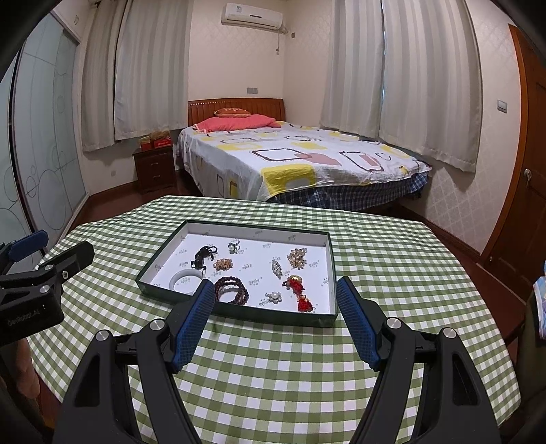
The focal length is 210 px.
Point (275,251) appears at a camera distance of 42.5 cm.
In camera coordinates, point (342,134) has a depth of 178.3 cm.
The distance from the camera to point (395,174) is 107.1 cm.
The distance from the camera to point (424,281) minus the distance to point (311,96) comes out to -183.9 cm.
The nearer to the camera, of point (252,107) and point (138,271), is point (138,271).
